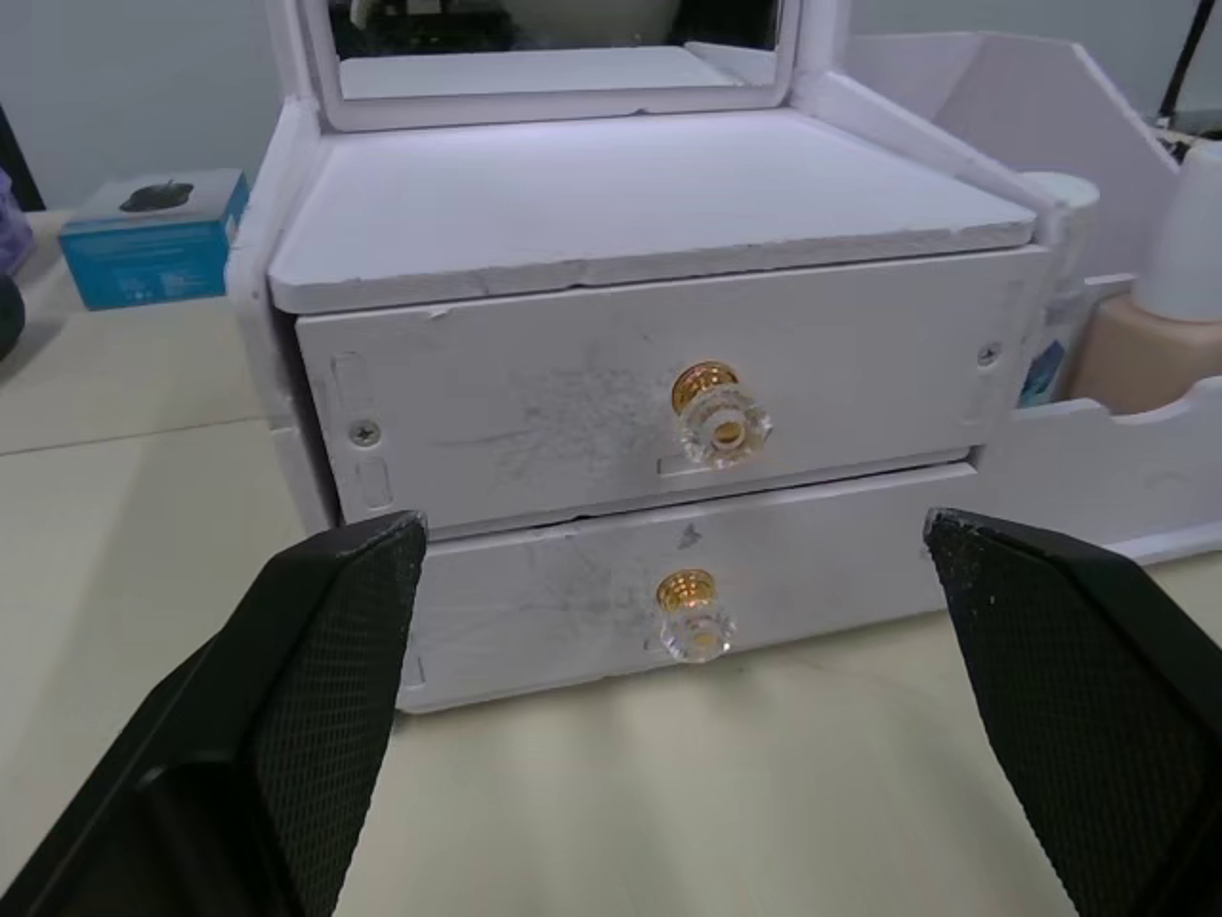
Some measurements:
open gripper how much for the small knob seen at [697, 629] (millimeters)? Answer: about 17 mm
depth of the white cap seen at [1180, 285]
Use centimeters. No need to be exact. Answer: about 22 cm
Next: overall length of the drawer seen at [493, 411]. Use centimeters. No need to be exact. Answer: about 16 cm
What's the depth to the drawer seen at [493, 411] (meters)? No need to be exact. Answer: about 0.15 m
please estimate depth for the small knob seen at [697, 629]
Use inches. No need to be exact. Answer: about 8 in
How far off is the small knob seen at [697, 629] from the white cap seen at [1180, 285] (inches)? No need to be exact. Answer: about 7 in
